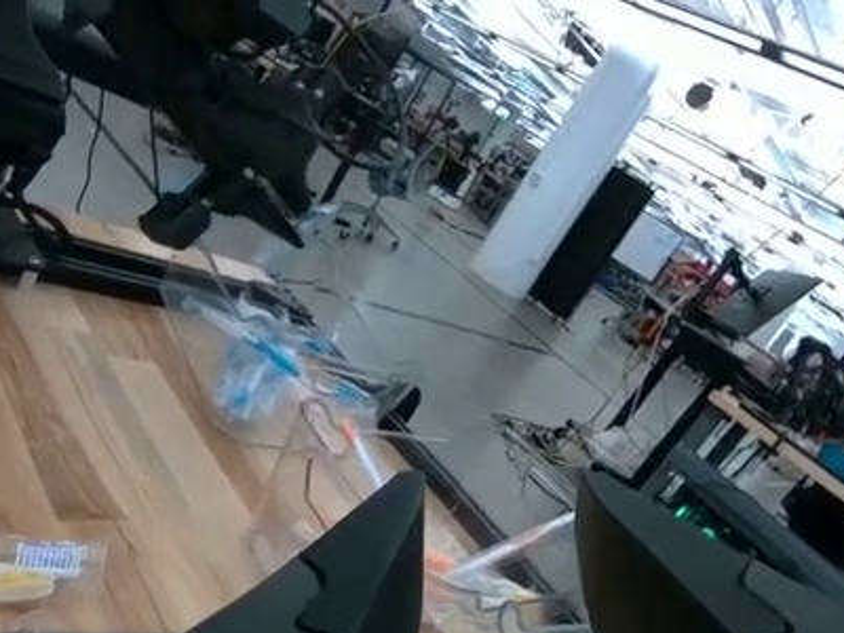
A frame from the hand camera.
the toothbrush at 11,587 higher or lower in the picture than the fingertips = lower
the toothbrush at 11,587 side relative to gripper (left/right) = left
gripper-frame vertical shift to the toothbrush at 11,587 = down 155 millimeters
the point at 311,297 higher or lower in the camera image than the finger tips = higher
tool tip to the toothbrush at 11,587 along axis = 180 millimeters
